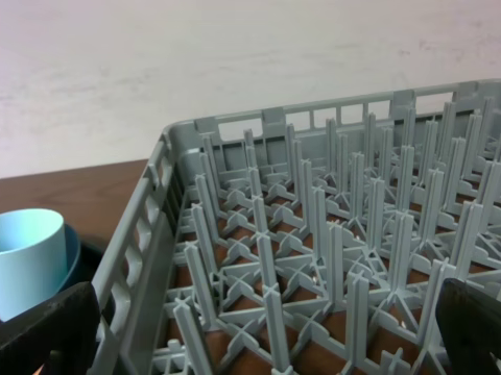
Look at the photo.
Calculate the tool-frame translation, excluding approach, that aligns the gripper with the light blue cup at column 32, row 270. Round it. left: 19 cm, down: 10 cm
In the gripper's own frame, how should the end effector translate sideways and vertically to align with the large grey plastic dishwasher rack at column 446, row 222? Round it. right: 19 cm, down: 12 cm
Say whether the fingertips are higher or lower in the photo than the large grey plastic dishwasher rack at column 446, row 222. lower
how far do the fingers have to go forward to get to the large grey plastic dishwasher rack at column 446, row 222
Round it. roughly 24 cm
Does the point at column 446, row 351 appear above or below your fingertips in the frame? below
